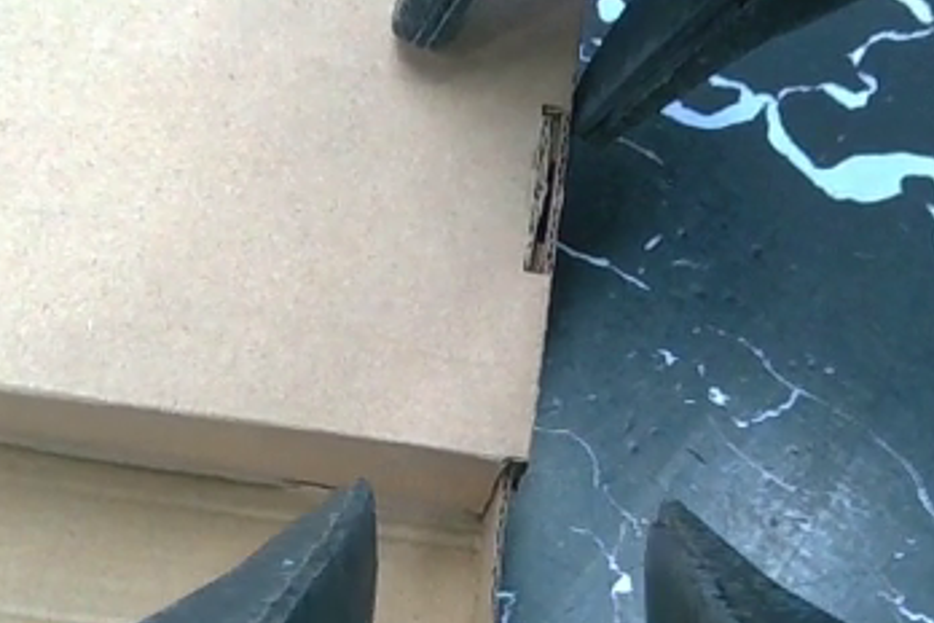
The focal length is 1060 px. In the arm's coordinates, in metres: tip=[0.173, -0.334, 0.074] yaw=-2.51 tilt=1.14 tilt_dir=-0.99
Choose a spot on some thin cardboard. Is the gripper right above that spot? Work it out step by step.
Thin cardboard: at (73, 170)
Going straight down, the gripper lands at: (478, 559)
Error right in the image: about -0.069 m
Error up in the image: about 0.055 m
Image right, in the arm's axes = (cos(yaw), sin(yaw)) = (cos(-2.51), sin(-2.51)) = (-0.807, -0.590)
Image up, in the arm's axes = (-sin(yaw), cos(yaw)) = (0.590, -0.807)
Move = error right * image right + error up * image up = -0.069 * (-0.807, -0.590) + 0.055 * (0.590, -0.807) = (0.088, -0.004) m
Goal = tip + move = (0.173, -0.334) + (0.088, -0.004) = (0.261, -0.338) m
Distance to move = sqrt(0.088^2 + (-0.004)^2) = 0.088 m
Lined up (within 0.02 m)? 0.088 >= 0.02, so no
